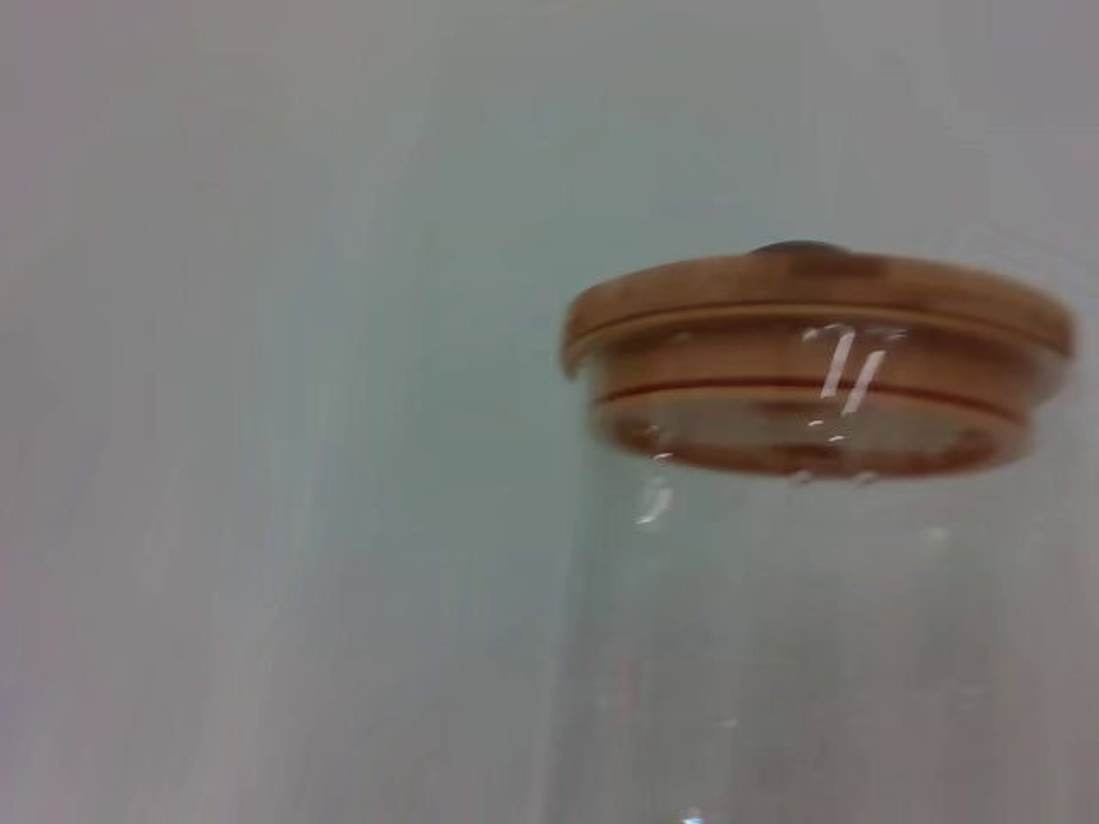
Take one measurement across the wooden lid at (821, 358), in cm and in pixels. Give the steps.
Actual span ~ 14.4 cm
Opposite edges: (564, 350), (1063, 367)
Apparent span = sqrt((1063 - 564)**2 + (367 - 350)**2) = 499 px
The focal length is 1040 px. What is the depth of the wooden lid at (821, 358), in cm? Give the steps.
Distance from the camera = focal length * actual span / apparent span = 1040 * 14.4 / 499 = 30.0 cm
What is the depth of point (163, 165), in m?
0.448
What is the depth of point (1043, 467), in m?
0.415
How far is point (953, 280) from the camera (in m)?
0.270
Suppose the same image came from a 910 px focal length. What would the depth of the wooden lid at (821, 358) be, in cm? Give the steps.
Distance from the camera = focal length * actual span / apparent span = 910 * 14.4 / 499 = 26.3 cm
